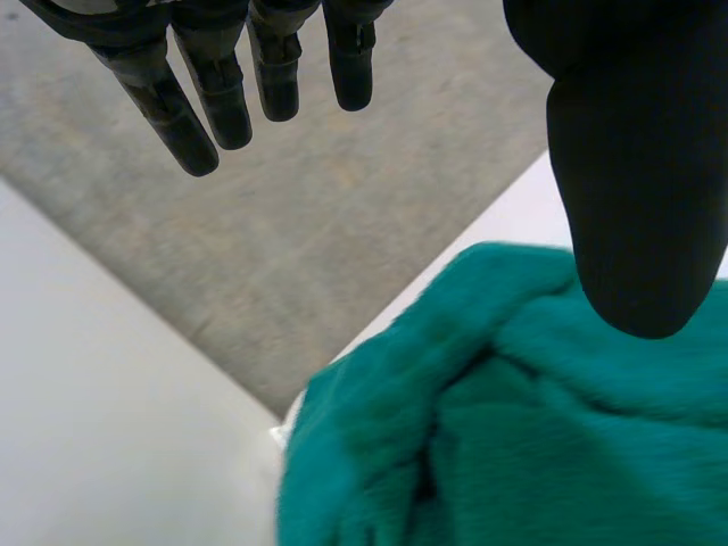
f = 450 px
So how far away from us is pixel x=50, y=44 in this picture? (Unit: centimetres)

40.5cm

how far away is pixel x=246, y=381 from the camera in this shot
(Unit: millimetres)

477mm

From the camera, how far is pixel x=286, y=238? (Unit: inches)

18.7in

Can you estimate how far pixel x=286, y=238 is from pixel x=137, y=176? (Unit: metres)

0.156m

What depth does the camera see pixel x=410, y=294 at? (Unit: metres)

0.508m

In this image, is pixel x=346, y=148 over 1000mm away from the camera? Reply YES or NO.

NO

